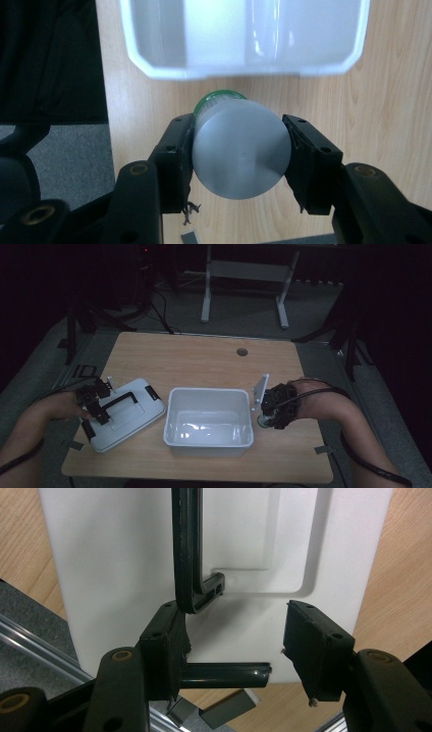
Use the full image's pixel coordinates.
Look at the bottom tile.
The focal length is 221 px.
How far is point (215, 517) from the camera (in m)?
0.119
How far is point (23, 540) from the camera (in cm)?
13.5
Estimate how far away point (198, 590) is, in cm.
8.0
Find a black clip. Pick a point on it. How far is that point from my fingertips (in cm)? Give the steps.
Where the fingertips would meet: at (235, 622), depth ~ 11.2 cm
Black clip: at (224, 674), depth ~ 14.4 cm
Ahead = object depth - fingertip depth = 14.4 - 11.2 = 3.2 cm
Right of the fingertips ~ -0.4 cm
Down from the fingertips ~ 3.6 cm
Distance = sqrt(ahead**2 + right**2 + down**2) = sqrt(3.2**2 + (-0.4)**2 + 3.6**2) = 4.8 cm
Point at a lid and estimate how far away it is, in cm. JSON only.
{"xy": [255, 534], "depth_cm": 12.2}
